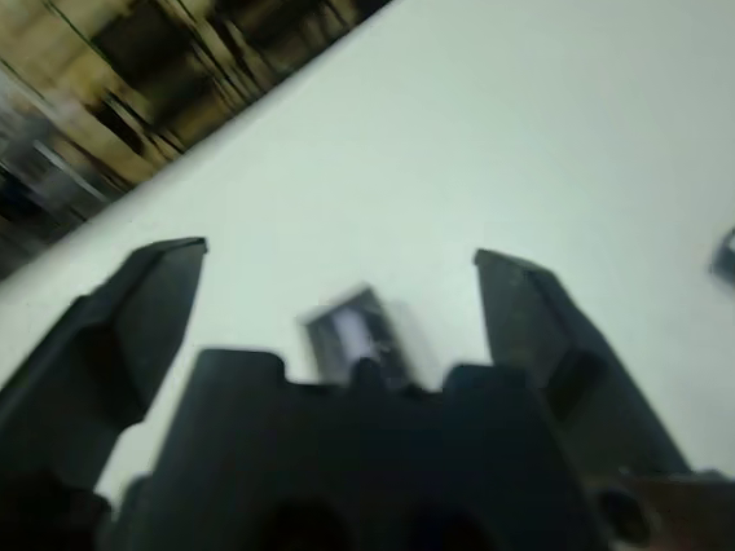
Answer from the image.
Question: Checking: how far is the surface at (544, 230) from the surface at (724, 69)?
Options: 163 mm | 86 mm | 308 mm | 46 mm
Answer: 163 mm

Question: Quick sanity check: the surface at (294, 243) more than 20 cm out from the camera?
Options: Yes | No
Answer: Yes

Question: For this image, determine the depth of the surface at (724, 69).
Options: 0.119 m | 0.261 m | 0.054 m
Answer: 0.261 m

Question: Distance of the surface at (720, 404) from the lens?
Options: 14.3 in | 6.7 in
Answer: 6.7 in

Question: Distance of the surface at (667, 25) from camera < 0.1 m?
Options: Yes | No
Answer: No

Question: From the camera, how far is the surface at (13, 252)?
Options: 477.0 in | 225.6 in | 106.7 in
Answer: 106.7 in

